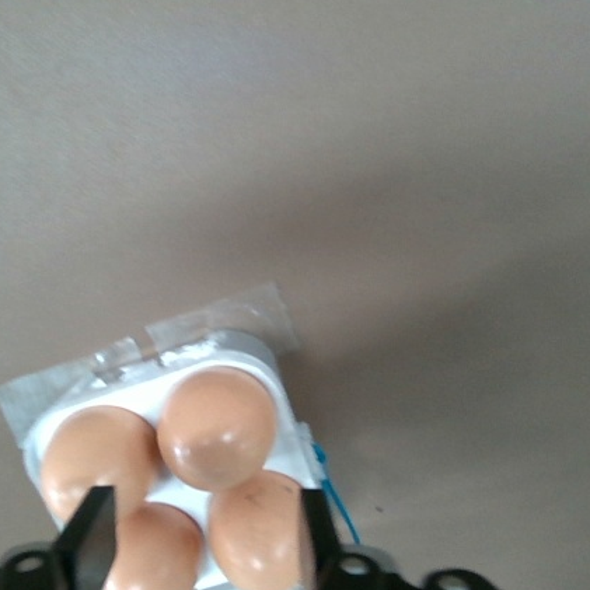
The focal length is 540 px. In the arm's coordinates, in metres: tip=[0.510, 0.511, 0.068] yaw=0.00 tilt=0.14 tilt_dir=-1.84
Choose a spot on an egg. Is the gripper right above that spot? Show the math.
Egg: at (219, 425)
Spot straight below the gripper: (216, 476)
Gap right in the image ≈ 0.002 m
Gap up in the image ≈ 0.018 m
Image right, in the arm's axes = (cos(yaw), sin(yaw)) = (cos(0.00), sin(0.00)) = (1.000, 0.000)
Image up, in the arm's axes = (-sin(yaw), cos(yaw)) = (0.000, 1.000)
Move = gap right · image right + gap up · image up = 0.002 · (1.000, 0.000) + 0.018 · (0.000, 1.000) = (0.002, 0.018) m
Target = tip + move = (0.510, 0.511) + (0.002, 0.018) = (0.512, 0.529) m
Length of the move = √(0.002² + 0.018²) = 0.018 m
Lined up (within 0.02 m)? 0.018 < 0.02, so yes
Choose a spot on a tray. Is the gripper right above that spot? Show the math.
Tray: at (251, 358)
Spot straight below the gripper: (216, 476)
Gap right in the image ≈ 0.013 m
Gap up in the image ≈ 0.035 m
Image right, in the arm's axes = (cos(yaw), sin(yaw)) = (cos(0.00), sin(0.00)) = (1.000, 0.000)
Image up, in the arm's axes = (-sin(yaw), cos(yaw)) = (0.000, 1.000)
Move = gap right · image right + gap up · image up = 0.013 · (1.000, 0.000) + 0.035 · (0.000, 1.000) = (0.013, 0.035) m
Target = tip + move = (0.510, 0.511) + (0.013, 0.035) = (0.523, 0.546) m
Length of the move = √(0.013² + 0.035²) = 0.037 m
Lined up (within 0.02 m)? 0.037 ≥ 0.02, so no
